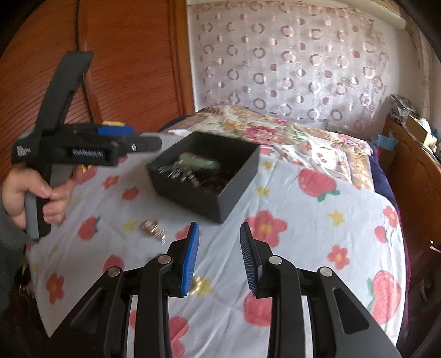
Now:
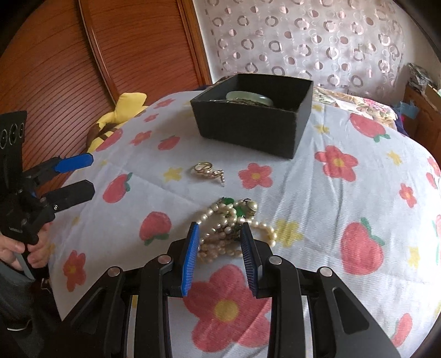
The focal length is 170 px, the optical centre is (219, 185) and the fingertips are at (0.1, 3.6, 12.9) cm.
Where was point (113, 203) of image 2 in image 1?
[85, 241]
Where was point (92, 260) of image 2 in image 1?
[69, 283]
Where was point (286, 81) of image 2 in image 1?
[235, 145]
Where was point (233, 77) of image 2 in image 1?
[190, 136]
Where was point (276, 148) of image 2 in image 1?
[210, 214]
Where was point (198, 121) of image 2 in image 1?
[152, 182]
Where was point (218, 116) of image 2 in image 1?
[164, 183]
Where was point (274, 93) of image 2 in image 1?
[224, 155]
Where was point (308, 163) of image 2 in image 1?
[235, 229]
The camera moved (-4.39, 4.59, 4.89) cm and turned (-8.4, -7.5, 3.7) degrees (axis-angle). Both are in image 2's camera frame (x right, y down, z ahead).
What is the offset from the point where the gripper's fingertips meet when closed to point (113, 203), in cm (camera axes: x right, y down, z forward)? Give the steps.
In image 1: (85, 241)
Lens distortion: too large to triangulate
Estimated depth ≈ 18.0 cm
Right of the camera ≈ -13.1 cm
Down from the camera ≈ 2.2 cm
Offset = (right, down, depth) - fingertips = (-13.1, 2.2, 18.0) - (0.1, 3.6, 12.9) = (-13.2, -1.4, 5.1) cm
Would the fingertips close on that exact spot? no
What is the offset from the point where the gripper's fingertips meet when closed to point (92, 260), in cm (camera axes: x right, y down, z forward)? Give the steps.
In image 1: (69, 283)
Lens distortion: too large to triangulate
Estimated depth ≈ 13.2 cm
Right of the camera ≈ -13.8 cm
Down from the camera ≈ 8.1 cm
Offset = (right, down, depth) - fingertips = (-13.8, 8.1, 13.2) - (0.1, 3.6, 12.9) = (-13.9, 4.5, 0.3) cm
Would the fingertips close on that exact spot? no
